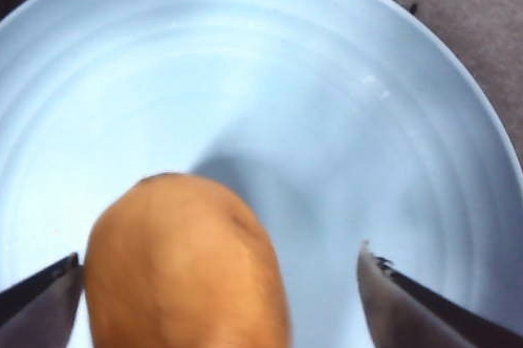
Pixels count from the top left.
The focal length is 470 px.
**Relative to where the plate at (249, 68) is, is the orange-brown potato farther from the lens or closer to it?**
Closer

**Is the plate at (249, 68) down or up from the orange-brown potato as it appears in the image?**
Up

